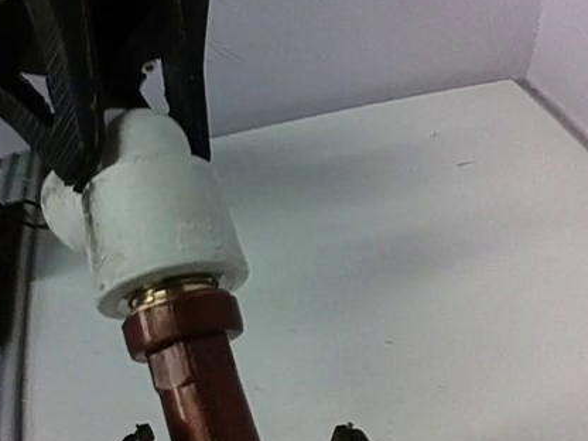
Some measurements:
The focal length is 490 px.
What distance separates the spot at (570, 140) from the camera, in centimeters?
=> About 59 cm from the camera.
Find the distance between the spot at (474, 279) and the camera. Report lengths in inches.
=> Approximately 18 in.
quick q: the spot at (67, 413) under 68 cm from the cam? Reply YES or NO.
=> YES
